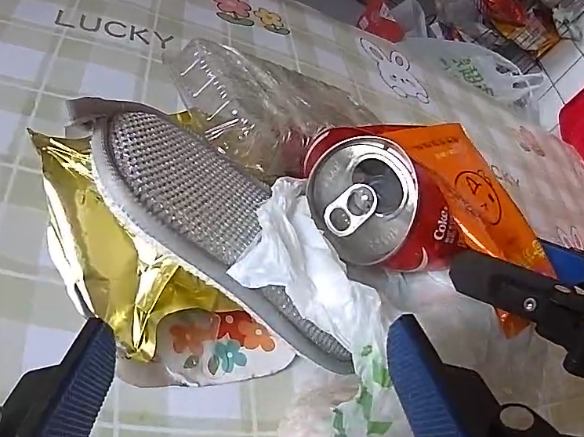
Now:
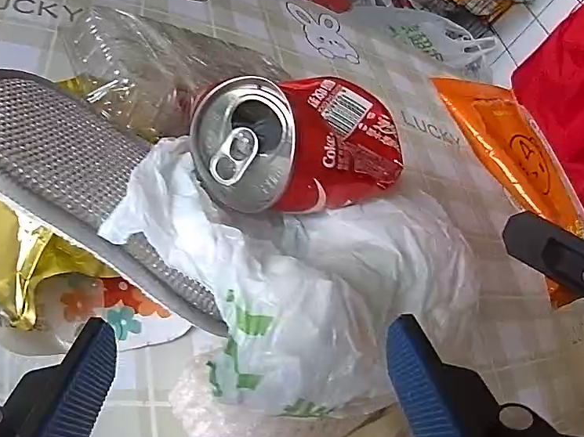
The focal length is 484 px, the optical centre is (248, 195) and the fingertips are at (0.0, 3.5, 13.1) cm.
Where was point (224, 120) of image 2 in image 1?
[343, 173]
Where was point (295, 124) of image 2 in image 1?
[417, 190]
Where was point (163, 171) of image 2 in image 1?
[289, 218]
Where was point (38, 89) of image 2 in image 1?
[163, 125]
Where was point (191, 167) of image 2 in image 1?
[309, 214]
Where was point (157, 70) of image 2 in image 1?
[270, 111]
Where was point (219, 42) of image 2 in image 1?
[310, 80]
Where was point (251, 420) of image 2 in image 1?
out of view
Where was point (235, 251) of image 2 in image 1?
[373, 311]
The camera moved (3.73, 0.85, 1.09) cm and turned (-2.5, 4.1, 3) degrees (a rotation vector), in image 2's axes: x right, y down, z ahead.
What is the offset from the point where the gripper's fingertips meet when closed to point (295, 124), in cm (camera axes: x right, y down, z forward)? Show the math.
Same point in image 1: (417, 190)
Lens distortion: too large to triangulate
Depth by eye ≈ 17.8 cm
Right of the camera = (x − centre x) × depth / focal length = (295 − 248) × 17.8 / 484 = 1.7 cm
Down from the camera = (y − centre y) × depth / focal length = (124 − 195) × 17.8 / 484 = -2.6 cm
Offset = (right, down, depth) − fingertips = (1.7, -2.6, 17.8) − (0.0, 3.5, 13.1) = (1.7, -6.1, 4.7) cm
Between the fingers? no
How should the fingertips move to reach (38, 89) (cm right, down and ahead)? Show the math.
Same point in image 1: (163, 125)
Lens distortion: too large to triangulate
Depth by eye ≈ 18.3 cm
Right of the camera ≈ -8.7 cm
Down from the camera ≈ -4.4 cm
Offset = (right, down, depth) − fingertips = (-8.7, -4.4, 18.3) − (0.0, 3.5, 13.1) = (-8.7, -7.9, 5.2) cm
Between the fingers? no
